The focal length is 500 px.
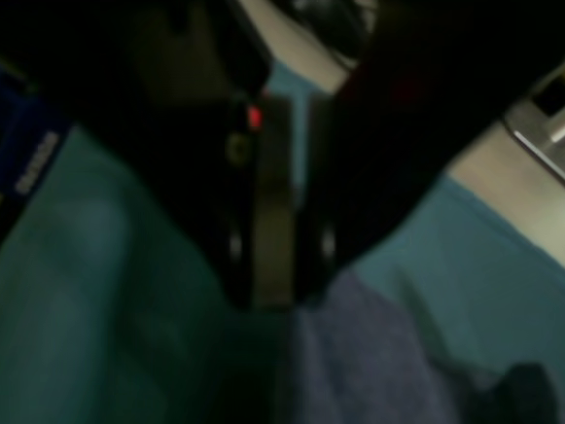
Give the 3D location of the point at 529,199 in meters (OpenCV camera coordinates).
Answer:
(0.251, -0.011, 0.508)

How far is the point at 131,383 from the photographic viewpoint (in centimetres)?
11.2

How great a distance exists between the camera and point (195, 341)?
0.129 metres

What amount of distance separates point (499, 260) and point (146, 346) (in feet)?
0.864

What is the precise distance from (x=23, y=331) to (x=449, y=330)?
0.574 ft

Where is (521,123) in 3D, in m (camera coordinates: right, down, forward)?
(0.364, -0.133, 0.768)

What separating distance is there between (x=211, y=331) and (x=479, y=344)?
149mm

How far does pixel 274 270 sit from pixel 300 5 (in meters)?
0.304

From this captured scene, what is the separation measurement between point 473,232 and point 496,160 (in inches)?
9.54

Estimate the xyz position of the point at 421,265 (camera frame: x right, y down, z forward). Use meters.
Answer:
(0.069, 0.027, 0.242)

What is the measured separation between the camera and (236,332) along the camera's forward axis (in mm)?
139

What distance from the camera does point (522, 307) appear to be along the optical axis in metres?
0.294

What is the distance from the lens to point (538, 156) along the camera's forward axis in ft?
2.349

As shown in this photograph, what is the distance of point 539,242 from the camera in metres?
0.416

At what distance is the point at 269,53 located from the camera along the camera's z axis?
219 millimetres

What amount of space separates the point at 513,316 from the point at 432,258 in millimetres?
64

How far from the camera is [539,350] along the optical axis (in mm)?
268

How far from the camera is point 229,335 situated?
138 millimetres
